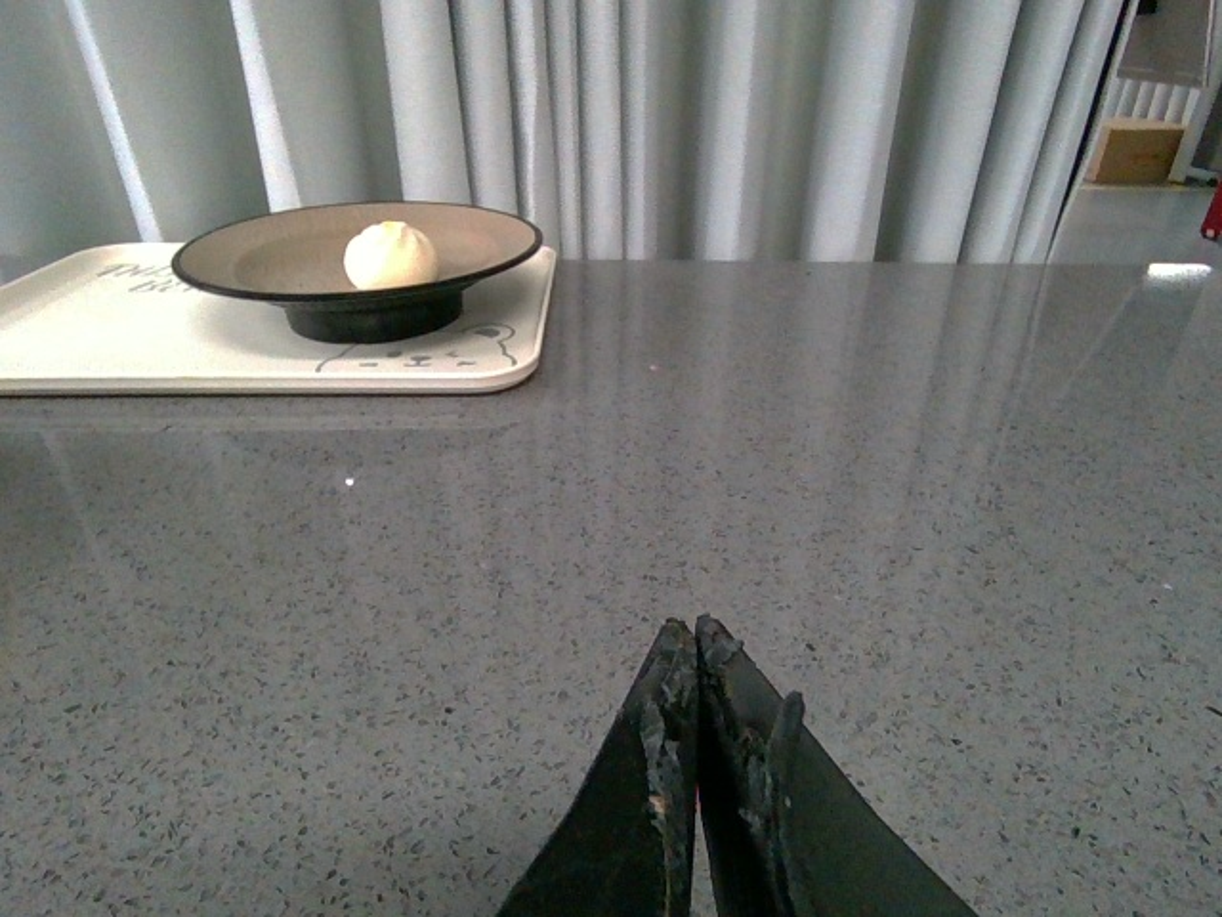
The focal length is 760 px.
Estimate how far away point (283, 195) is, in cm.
62.2
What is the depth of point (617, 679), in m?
0.234
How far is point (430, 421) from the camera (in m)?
0.387
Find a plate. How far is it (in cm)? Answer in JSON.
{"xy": [281, 258], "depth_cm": 51.2}
